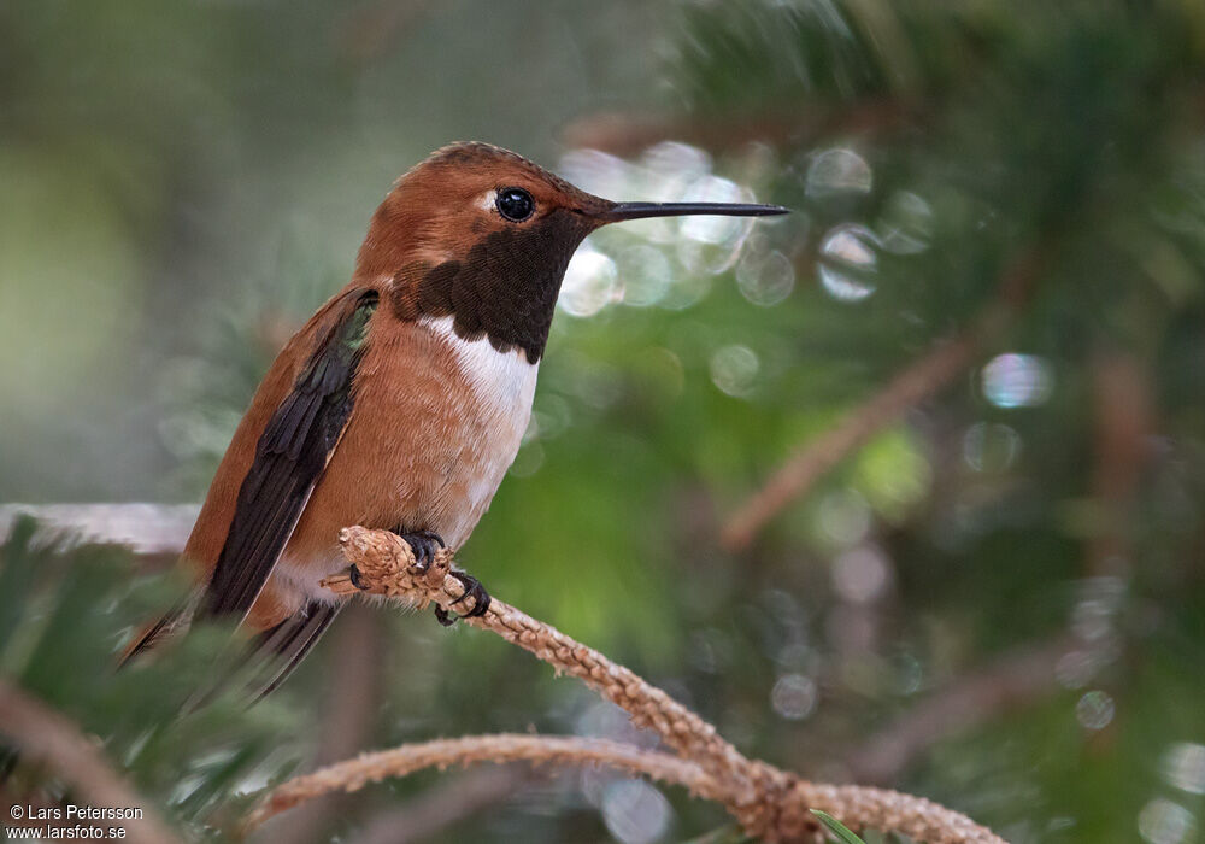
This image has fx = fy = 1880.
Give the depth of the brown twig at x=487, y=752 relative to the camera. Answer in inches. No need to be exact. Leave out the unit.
6
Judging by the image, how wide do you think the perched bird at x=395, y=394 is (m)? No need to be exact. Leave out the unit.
0.02
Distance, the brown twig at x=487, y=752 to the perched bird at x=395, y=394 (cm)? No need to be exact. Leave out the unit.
4
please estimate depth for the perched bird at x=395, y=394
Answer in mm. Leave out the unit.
173
